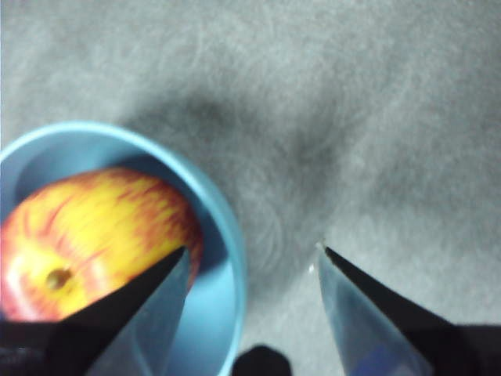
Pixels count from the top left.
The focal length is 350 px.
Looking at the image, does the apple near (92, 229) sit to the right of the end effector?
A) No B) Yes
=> A
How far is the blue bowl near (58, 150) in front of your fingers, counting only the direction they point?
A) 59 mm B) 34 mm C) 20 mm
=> C
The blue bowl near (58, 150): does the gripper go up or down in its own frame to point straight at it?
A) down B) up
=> B
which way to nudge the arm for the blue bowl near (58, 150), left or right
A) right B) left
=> B
